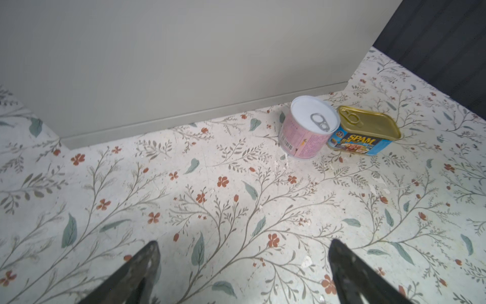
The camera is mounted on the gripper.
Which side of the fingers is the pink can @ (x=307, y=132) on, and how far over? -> The lateral shift required before the jaws line up with the pink can @ (x=307, y=132) is 9.2 cm to the right.
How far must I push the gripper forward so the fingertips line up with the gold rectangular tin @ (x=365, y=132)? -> Along where the gripper points, the separation between its tips and the gold rectangular tin @ (x=365, y=132) is 18.5 cm.
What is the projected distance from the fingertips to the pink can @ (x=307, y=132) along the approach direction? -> The forward offset of the pink can @ (x=307, y=132) from the gripper's fingertips along the approach axis is 16.0 cm.
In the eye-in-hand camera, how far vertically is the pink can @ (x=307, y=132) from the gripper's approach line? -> The vertical component of the pink can @ (x=307, y=132)'s offset from the gripper axis, in the wrist image, is 0.5 cm up.
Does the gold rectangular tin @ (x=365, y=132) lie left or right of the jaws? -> For alignment with the gold rectangular tin @ (x=365, y=132), the direction of travel is right.
